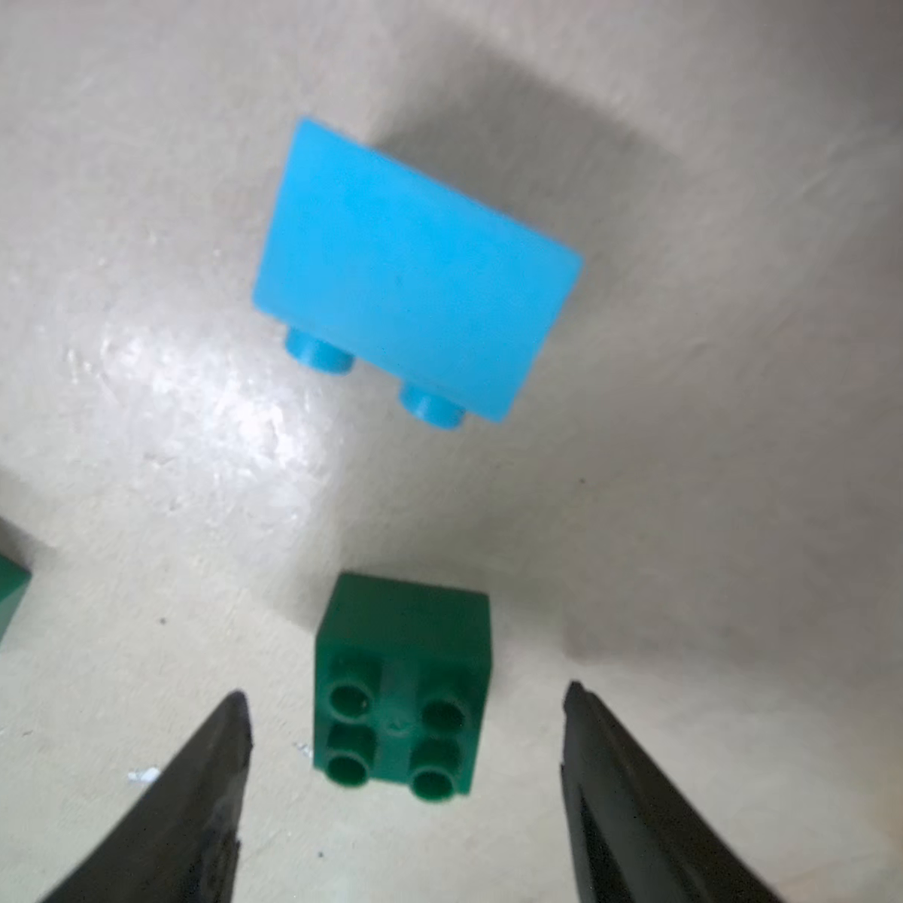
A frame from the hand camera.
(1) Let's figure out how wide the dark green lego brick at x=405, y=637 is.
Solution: Roughly 3.1 cm.
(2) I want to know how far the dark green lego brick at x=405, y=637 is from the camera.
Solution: I'd say 9.3 cm.
